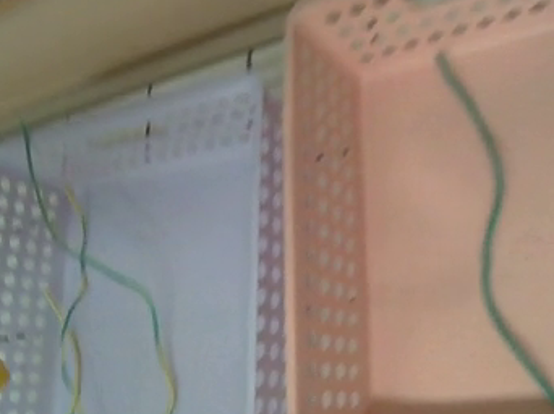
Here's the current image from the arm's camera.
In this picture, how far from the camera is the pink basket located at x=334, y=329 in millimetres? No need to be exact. 347
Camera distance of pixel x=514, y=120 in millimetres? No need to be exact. 367
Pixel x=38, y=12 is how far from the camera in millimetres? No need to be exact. 507
